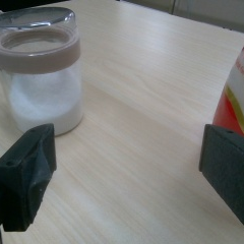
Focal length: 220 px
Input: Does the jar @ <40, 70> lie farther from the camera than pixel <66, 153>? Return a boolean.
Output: False
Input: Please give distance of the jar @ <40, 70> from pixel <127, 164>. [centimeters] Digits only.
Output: 11.4
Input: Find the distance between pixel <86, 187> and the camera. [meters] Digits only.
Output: 0.188
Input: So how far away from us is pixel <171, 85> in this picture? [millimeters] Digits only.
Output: 324
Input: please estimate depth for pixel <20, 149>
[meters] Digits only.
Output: 0.072
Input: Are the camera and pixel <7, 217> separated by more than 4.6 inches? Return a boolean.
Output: False
